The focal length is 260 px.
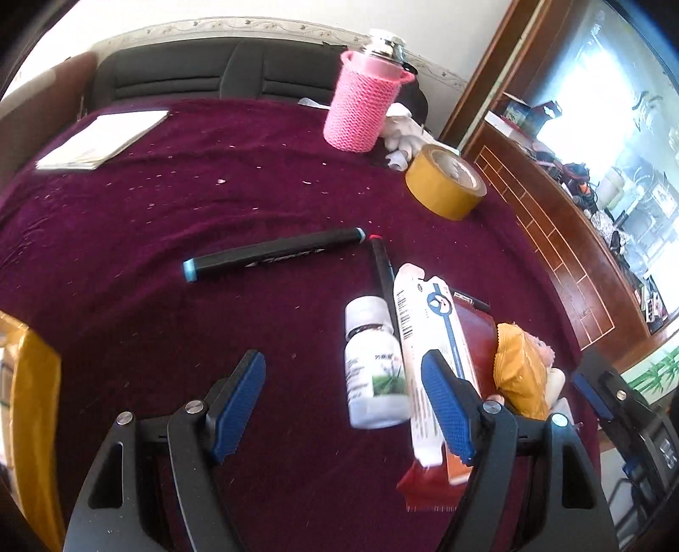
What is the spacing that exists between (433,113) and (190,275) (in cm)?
171.1

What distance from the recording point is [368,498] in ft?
0.368

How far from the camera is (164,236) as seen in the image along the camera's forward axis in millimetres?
168

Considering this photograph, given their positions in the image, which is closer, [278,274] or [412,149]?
[278,274]

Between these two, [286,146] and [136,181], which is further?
[286,146]

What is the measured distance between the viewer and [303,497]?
4.12 inches

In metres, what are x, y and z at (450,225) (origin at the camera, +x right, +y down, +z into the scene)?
(0.136, -0.077, 0.297)

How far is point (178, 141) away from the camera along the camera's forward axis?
24.3cm

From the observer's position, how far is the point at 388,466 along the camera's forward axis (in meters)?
0.127

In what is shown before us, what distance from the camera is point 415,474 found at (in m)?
0.112

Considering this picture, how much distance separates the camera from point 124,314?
12.6 centimetres

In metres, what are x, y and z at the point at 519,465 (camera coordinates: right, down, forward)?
(0.152, 0.150, 0.142)

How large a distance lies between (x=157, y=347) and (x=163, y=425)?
8.0cm

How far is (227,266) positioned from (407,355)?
0.419 feet

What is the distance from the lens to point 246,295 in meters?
0.164

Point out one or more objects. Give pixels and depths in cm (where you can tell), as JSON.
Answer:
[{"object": "white tube box", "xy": [429, 340], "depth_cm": 14.8}, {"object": "pink knitted bottle", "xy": [365, 102], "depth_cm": 26.4}, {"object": "white notebook", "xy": [102, 140]}, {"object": "dark sofa", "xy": [212, 72]}, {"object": "maroon cloth", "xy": [170, 204], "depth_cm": 18.7}, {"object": "black marker", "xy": [276, 255], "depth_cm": 17.9}]

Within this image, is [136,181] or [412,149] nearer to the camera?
[136,181]
